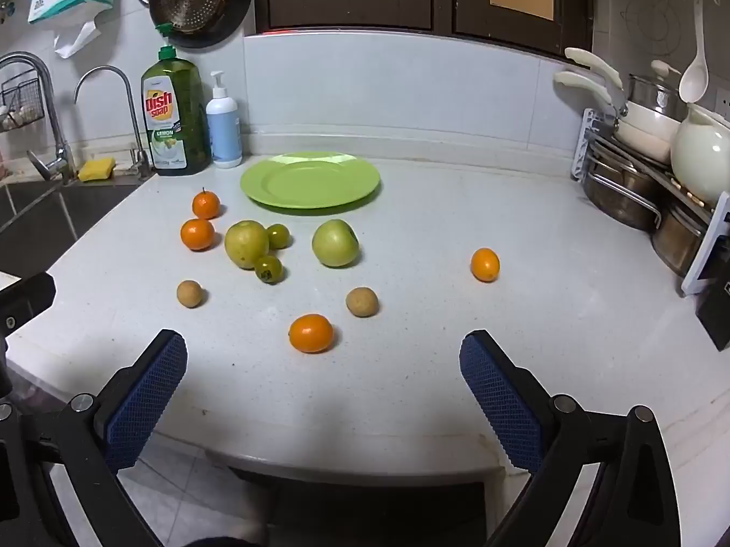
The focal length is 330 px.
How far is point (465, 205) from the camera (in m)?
0.48
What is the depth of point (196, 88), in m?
0.54
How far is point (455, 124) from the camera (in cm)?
60.2
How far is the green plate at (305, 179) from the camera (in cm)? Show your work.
Real size ≈ 22.0 cm
Opposite edges: (240, 180), (379, 180)
Size in pixels = 379 - 240 = 139 px
Distance from the camera = focal length * real size / size in pixels = 330 * 22.0 / 139 = 52.2 cm
